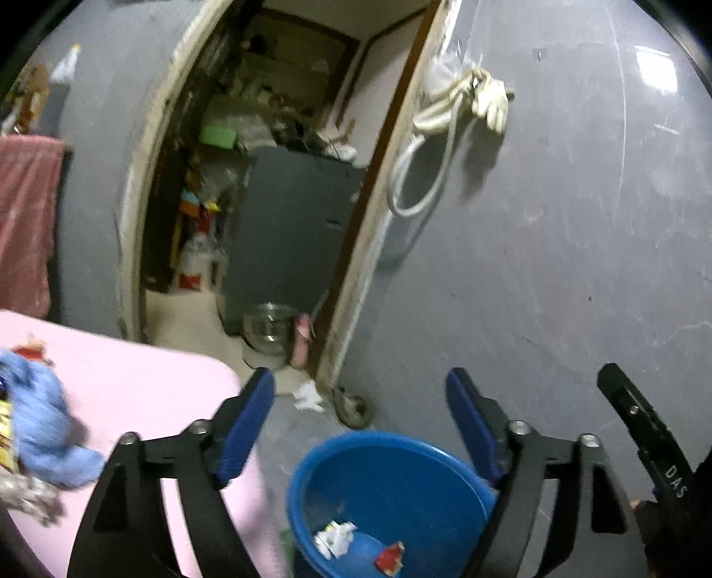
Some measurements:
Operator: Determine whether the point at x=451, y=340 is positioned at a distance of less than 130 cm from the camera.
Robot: yes
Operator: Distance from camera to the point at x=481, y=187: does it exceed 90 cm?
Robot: no
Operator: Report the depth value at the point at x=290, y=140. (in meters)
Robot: about 1.058 m
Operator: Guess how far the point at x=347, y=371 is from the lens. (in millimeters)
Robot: about 1026 mm
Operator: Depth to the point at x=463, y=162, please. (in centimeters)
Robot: about 68.8 cm
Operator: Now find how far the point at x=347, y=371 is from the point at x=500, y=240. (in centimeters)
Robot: about 72.0 cm
